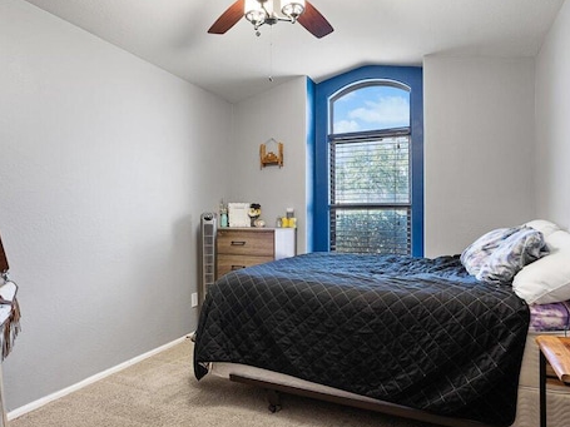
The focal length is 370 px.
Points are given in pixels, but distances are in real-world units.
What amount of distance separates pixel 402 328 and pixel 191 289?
2.41m

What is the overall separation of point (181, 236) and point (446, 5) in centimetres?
281

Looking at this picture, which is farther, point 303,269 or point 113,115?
point 113,115

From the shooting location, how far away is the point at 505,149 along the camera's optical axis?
309 cm

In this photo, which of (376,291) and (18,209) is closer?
(376,291)

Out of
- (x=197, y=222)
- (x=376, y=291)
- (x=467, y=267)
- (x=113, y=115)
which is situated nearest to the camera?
(x=376, y=291)

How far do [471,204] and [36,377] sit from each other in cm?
343

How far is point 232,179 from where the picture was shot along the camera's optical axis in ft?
13.8

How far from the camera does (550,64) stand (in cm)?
251

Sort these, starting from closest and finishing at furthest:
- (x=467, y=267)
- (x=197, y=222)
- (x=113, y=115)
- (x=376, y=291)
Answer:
(x=376, y=291) < (x=467, y=267) < (x=113, y=115) < (x=197, y=222)

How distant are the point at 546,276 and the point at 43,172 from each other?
9.03 ft

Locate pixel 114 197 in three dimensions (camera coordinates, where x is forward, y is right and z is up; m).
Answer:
(2.81, -1.26, 0.12)

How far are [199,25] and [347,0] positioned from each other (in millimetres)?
1040

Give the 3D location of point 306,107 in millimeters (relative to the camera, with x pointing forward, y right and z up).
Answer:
(3831, 229, 1109)

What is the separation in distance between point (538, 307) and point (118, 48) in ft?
10.2

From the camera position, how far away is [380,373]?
69.7 inches

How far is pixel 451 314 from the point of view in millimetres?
1631

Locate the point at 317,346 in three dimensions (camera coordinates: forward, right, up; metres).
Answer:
(1.93, 0.17, -0.69)

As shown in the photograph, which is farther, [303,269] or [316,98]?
[316,98]

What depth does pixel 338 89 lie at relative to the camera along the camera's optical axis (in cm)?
393

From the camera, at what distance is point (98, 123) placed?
268 cm

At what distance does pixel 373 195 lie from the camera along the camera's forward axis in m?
3.90

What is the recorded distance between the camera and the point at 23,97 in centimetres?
221
